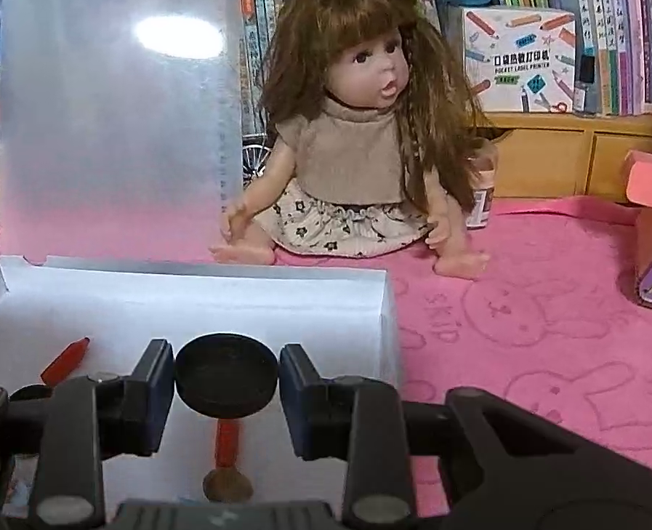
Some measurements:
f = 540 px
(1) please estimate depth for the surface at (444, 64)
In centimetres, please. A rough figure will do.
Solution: 41
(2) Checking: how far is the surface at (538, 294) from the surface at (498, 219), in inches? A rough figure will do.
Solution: 5
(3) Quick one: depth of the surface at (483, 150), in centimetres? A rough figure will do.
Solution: 46
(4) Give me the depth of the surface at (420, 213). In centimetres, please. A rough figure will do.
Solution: 42
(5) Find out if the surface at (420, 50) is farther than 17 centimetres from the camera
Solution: yes
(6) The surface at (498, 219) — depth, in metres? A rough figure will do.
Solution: 0.51
